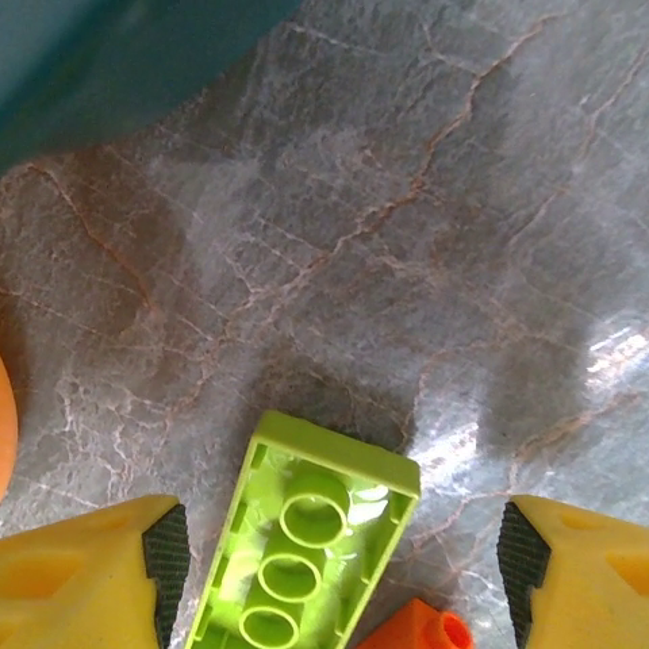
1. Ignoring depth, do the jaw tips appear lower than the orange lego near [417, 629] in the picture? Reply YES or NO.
NO
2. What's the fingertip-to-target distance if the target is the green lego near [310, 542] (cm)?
1.2
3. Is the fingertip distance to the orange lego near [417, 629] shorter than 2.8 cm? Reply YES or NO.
NO
